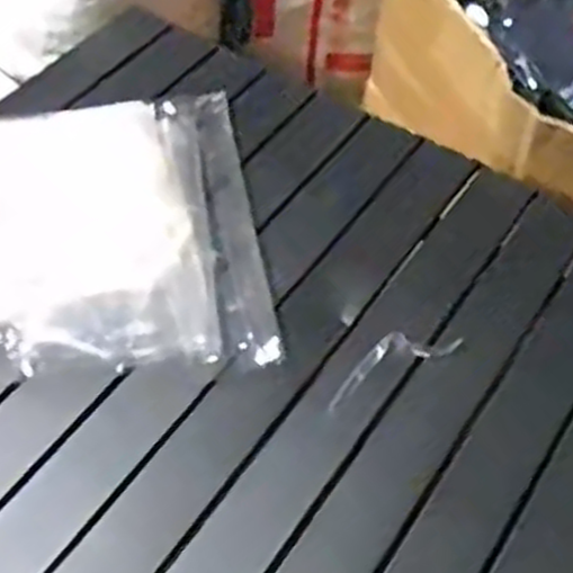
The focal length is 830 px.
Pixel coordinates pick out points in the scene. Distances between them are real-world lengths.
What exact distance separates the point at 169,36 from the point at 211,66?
51mm

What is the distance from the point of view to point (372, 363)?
62.7 centimetres

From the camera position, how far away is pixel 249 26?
3.534 ft

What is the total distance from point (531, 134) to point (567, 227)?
9.5 centimetres

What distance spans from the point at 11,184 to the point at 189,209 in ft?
0.483

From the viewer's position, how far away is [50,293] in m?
0.672

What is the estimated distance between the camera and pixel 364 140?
31.42 inches

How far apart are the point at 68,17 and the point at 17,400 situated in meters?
0.525

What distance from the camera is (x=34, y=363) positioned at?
61.5 centimetres

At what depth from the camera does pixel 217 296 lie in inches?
25.82

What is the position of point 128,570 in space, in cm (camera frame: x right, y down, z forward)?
(-9.9, 17.9, 52.8)

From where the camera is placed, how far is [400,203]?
0.736 metres

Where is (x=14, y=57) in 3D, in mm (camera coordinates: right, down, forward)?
(-317, -267, 1047)

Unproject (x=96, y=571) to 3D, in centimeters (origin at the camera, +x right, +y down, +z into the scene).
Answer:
(-11.8, 17.8, 52.5)

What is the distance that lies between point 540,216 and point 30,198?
0.434 metres

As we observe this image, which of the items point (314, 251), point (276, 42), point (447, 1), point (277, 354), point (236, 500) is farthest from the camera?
point (276, 42)

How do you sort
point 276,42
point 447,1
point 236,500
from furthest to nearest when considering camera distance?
point 276,42
point 447,1
point 236,500

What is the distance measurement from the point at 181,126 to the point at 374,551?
1.417 feet

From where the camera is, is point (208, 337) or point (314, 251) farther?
point (314, 251)

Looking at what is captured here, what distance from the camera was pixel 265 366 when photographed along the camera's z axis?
62.5cm

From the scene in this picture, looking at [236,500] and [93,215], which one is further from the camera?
[93,215]

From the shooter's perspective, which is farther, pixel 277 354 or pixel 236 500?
pixel 277 354

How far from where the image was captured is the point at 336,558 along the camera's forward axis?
1.741ft
